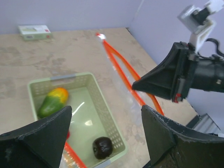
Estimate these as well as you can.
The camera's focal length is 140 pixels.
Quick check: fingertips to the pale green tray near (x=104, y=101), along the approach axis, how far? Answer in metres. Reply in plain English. Along where the gripper points, the separation between its tips and the pale green tray near (x=104, y=101) is 0.183 m.
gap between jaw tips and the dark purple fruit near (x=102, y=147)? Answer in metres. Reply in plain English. The separation between the fingertips and the dark purple fruit near (x=102, y=147) measures 0.292 m.
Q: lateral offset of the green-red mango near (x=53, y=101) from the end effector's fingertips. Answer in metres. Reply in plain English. The sideways correction needed to align the end effector with the green-red mango near (x=53, y=101) is 0.175 m left.
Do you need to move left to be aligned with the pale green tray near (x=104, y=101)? yes
